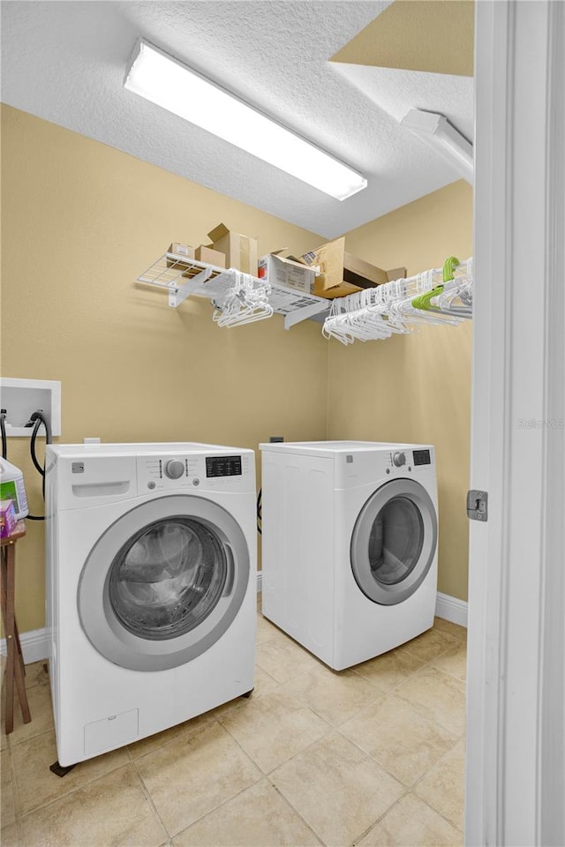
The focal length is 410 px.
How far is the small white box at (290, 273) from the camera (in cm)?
217.2
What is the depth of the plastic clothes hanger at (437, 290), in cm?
180.0
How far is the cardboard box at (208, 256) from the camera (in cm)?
196.2
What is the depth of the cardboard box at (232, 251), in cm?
211.5
